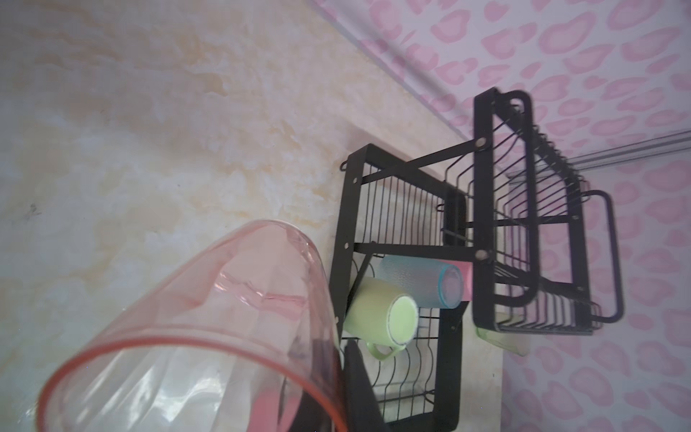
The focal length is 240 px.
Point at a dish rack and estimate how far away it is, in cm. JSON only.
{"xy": [409, 210], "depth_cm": 51.2}
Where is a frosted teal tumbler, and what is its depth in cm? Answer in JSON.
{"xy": [430, 279], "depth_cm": 33.6}
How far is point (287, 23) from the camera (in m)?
0.402
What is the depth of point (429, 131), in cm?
58.6
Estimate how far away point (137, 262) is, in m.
0.268
